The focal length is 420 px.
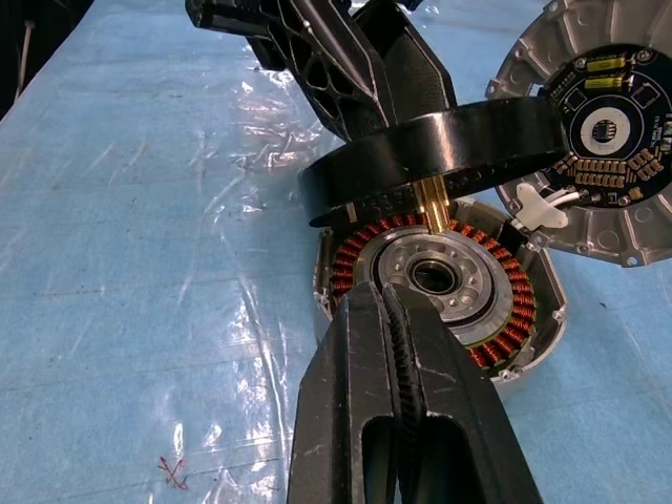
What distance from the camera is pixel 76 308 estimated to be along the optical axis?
0.18 meters

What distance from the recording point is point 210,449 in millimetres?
142

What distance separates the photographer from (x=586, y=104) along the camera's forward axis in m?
0.14

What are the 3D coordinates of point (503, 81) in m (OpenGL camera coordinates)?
(0.067, 0.067, -0.157)

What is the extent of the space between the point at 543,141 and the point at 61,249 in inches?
8.42

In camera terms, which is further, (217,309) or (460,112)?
(217,309)

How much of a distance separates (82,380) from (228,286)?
0.07 m

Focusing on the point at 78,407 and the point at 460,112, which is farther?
the point at 78,407

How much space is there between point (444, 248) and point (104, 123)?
9.99 inches

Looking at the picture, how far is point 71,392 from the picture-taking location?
0.15 metres

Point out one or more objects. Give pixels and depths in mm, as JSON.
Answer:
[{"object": "lid", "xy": [609, 126], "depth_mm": 134}, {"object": "housing", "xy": [441, 284], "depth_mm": 151}, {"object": "rotor", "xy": [441, 158], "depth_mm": 91}]

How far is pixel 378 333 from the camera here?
75mm

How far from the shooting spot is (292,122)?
0.29 m

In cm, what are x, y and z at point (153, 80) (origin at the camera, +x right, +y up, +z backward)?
(-14.4, 14.3, -33.3)

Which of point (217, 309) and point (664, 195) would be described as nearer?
point (664, 195)

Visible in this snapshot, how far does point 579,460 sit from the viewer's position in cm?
14.3

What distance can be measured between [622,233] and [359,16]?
0.375ft

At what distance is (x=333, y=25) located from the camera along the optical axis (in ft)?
0.38
